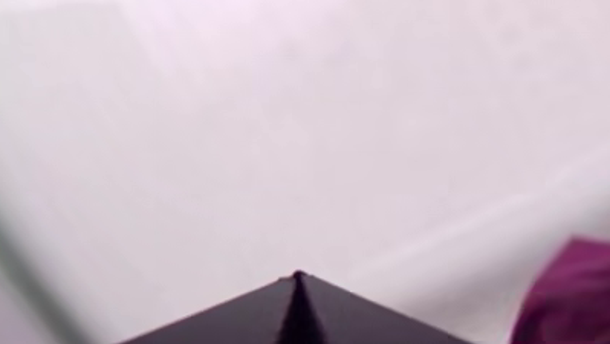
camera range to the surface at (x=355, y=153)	0.687 metres.
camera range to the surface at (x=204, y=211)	0.761 metres.
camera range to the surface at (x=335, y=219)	0.729 metres.
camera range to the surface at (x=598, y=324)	0.404 metres.
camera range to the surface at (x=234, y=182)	0.734 metres.
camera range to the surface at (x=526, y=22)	0.582 metres.
